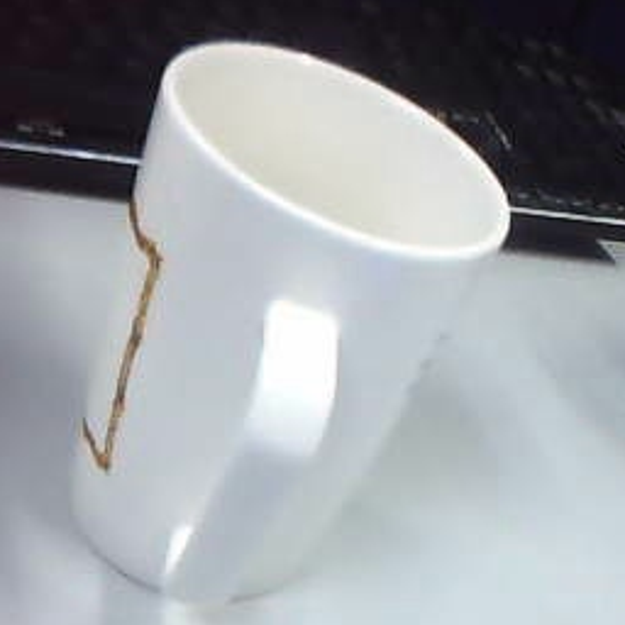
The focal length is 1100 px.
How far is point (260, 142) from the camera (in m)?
0.274
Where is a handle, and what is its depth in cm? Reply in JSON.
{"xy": [294, 382], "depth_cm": 22.0}
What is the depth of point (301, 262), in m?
0.224
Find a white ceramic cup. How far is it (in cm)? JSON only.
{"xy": [316, 223], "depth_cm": 21.9}
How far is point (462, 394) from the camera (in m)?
0.423
